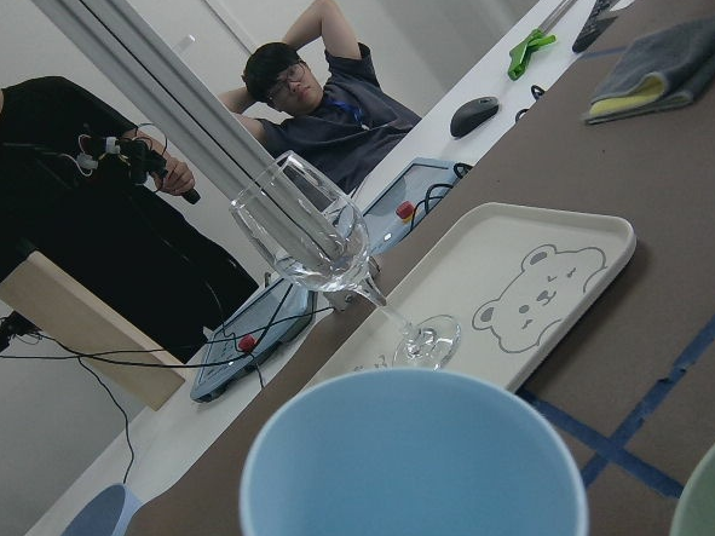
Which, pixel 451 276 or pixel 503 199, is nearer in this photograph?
pixel 451 276

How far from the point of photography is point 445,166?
0.948 m

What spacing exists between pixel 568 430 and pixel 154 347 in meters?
1.066

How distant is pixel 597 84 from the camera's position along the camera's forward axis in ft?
2.017

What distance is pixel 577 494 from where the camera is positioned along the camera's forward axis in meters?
0.164

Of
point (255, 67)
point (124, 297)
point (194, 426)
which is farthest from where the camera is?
point (255, 67)

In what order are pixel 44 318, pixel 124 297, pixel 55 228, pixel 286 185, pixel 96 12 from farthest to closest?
pixel 124 297
pixel 55 228
pixel 44 318
pixel 96 12
pixel 286 185

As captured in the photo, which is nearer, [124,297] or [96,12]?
[96,12]

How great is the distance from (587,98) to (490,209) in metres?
0.179

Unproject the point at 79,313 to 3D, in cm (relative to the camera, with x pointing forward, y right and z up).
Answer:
(113.1, -55.6, -9.2)

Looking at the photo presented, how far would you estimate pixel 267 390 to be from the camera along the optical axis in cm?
63.6

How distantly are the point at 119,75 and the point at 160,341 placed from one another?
93.7 cm

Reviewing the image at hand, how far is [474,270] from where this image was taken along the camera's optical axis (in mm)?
509

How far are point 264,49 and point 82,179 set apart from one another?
0.875 meters

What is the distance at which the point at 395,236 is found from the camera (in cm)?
88.6

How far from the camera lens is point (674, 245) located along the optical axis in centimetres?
36.6

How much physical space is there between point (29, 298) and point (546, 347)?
1.056 m

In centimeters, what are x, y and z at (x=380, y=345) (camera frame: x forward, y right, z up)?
(53.1, 2.2, -7.3)

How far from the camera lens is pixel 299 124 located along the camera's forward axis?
1807 millimetres

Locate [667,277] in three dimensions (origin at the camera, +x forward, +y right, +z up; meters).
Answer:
(0.352, 0.195, -0.006)

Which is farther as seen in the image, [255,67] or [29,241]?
[255,67]

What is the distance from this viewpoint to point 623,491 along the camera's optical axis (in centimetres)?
27.4

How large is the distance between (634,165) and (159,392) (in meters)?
1.047
